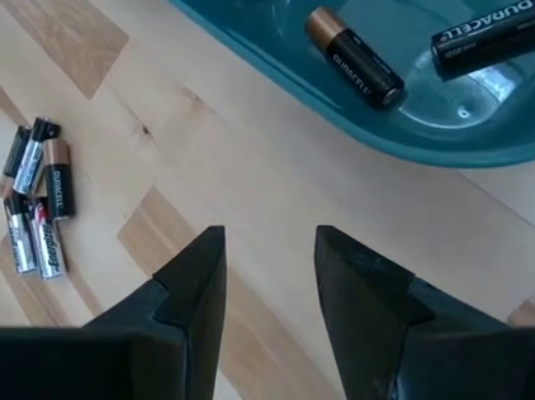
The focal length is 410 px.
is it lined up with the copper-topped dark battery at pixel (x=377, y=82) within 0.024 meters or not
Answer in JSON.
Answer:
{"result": false}
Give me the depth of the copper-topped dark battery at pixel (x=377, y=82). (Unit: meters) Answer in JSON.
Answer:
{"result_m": 0.157}
